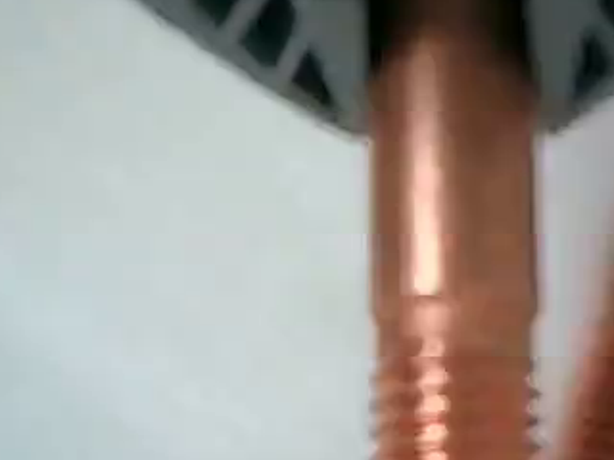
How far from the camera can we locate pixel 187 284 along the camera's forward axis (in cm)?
14.9

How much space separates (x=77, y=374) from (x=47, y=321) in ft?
0.043

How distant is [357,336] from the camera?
163 millimetres

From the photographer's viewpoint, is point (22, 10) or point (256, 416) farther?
point (256, 416)

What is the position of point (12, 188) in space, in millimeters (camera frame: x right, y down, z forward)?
(-46, -7, 133)

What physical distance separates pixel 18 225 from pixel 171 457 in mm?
59

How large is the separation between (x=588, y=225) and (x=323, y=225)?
0.048 metres

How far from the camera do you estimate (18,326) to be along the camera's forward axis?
0.145m

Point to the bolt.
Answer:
[453,413]

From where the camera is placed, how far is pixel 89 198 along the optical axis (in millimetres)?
136

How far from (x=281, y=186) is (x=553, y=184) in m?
0.048

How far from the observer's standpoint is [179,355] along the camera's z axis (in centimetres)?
15.6

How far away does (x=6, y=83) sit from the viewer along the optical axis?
0.125 metres

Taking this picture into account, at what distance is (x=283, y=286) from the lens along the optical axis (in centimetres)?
15.4

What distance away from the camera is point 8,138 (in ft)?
0.422

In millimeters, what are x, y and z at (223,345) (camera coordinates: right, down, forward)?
(-15, 21, 157)
